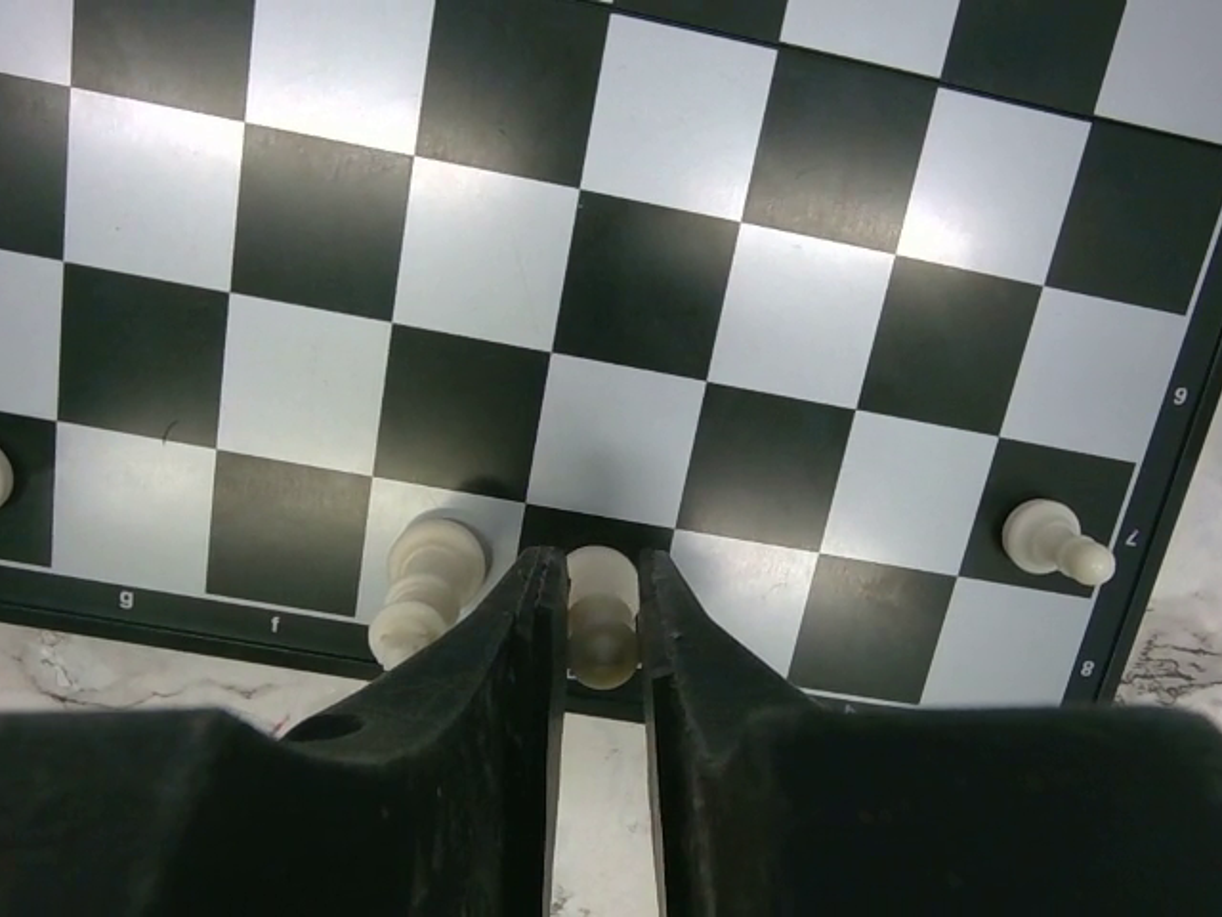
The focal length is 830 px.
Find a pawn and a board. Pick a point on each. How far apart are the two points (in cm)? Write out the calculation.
Pawn: at (1045, 543), depth ≈ 17.0 cm
Board: at (741, 287), depth ≈ 16.3 cm
Difference in the image plane ≈ 8.2 cm
Depth difference = 17.0 − 16.3 = 0.7 cm
Distance = √(difference in the image plane² + depth difference²) = √(8.2² + 0.7²) = 8.2 cm
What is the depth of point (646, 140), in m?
0.16
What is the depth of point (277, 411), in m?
0.17
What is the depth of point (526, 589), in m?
0.12
